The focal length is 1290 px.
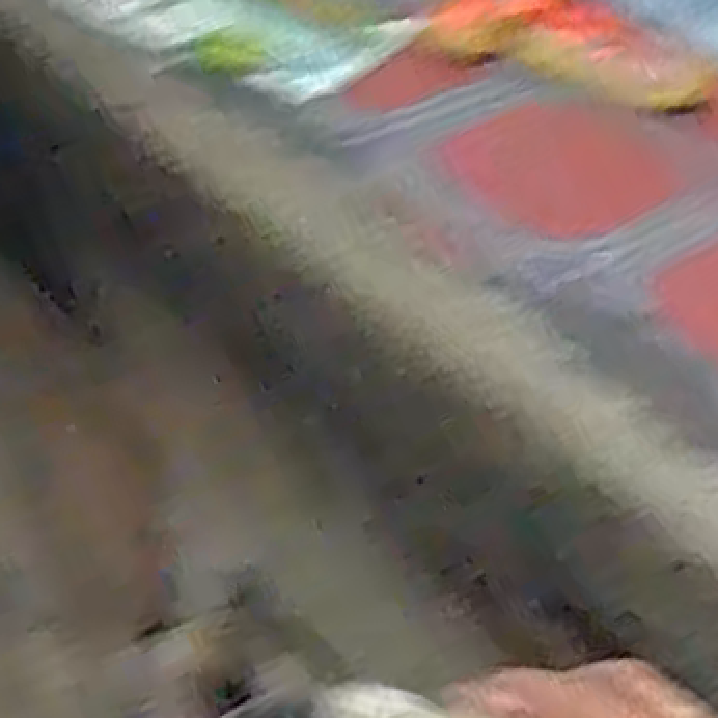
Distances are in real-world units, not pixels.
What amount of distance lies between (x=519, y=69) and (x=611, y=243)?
16.3 centimetres

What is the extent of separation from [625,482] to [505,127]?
27.3cm

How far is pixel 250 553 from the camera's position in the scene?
3.383ft

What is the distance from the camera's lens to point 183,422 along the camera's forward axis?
1.050 metres

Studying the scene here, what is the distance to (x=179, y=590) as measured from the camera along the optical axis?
107.1 centimetres

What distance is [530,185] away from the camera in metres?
0.740

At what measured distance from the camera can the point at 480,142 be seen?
76.5cm

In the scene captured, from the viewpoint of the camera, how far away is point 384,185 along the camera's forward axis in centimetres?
70.5

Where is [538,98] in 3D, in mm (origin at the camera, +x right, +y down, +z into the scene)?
(111, -161, 795)

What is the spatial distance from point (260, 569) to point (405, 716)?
0.723m

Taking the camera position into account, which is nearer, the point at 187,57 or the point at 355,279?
the point at 355,279

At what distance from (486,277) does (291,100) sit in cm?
18.6

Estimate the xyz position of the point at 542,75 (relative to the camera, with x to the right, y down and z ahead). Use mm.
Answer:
(115, -178, 807)

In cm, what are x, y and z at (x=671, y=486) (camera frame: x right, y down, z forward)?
(13.9, 5.7, 56.7)

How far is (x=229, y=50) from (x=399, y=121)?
14.2 cm

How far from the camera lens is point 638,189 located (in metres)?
0.742

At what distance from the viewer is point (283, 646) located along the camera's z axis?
991 mm

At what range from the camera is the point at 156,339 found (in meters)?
1.048

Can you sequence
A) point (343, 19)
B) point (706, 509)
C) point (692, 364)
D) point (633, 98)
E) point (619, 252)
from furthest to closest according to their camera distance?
point (343, 19)
point (633, 98)
point (619, 252)
point (692, 364)
point (706, 509)

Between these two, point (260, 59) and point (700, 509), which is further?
point (260, 59)

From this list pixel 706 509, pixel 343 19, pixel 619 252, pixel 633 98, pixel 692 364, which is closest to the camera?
pixel 706 509

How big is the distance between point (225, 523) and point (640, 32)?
0.498 m

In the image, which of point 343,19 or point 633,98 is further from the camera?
point 343,19
